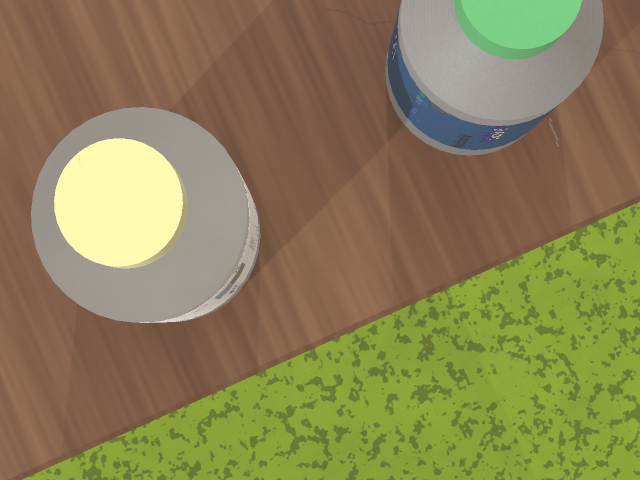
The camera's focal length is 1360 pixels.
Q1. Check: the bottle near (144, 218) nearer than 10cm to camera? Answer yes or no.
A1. No.

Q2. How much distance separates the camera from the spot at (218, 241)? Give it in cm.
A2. It's about 34cm away.

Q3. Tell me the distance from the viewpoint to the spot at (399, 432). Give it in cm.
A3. Its depth is about 110cm.

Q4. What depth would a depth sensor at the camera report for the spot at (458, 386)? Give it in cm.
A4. Roughly 111cm.

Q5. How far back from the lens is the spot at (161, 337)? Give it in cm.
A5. Looks like 43cm.

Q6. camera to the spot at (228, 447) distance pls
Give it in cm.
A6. Depth: 110cm.

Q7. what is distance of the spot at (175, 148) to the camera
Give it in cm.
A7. Maybe 34cm.

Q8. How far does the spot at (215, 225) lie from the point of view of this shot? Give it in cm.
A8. 34cm or so.

